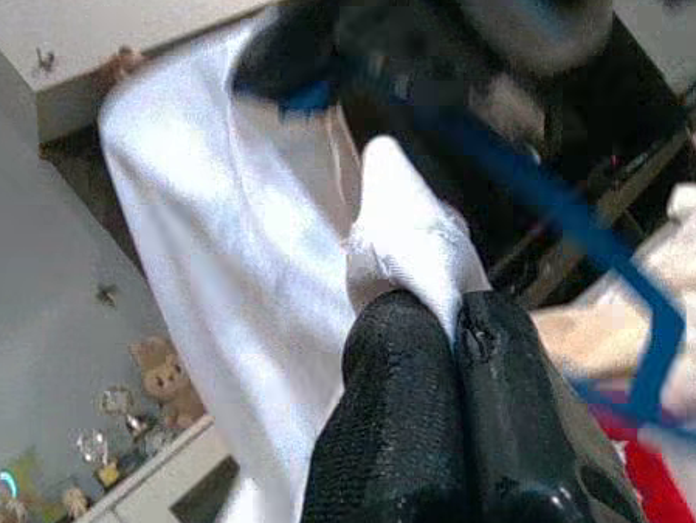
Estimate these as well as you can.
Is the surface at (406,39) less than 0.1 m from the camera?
no
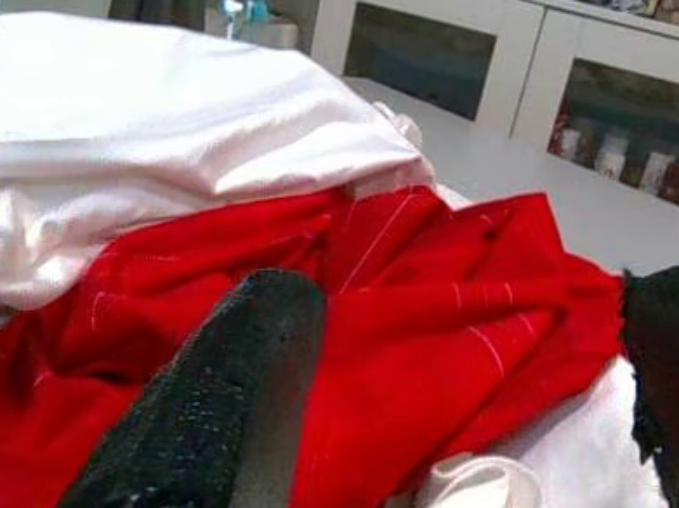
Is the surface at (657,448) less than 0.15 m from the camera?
yes
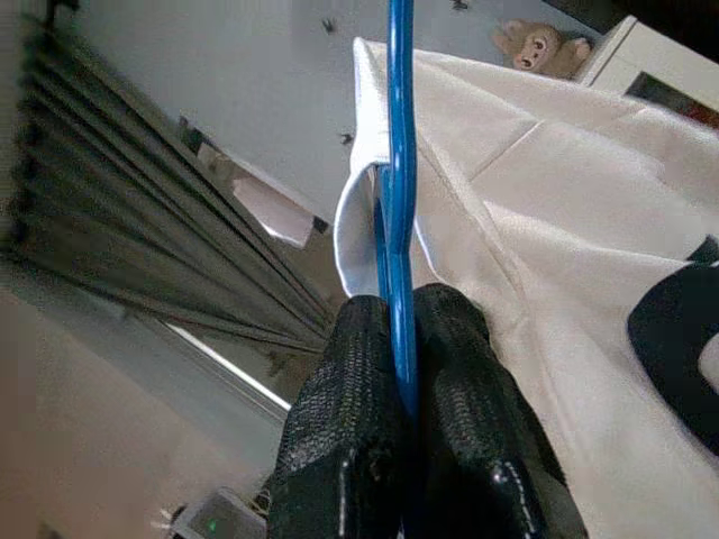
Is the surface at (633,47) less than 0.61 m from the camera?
no
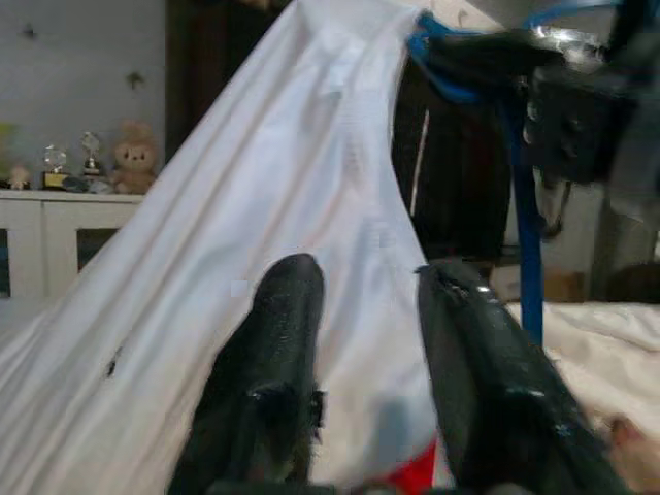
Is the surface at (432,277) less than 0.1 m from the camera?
yes
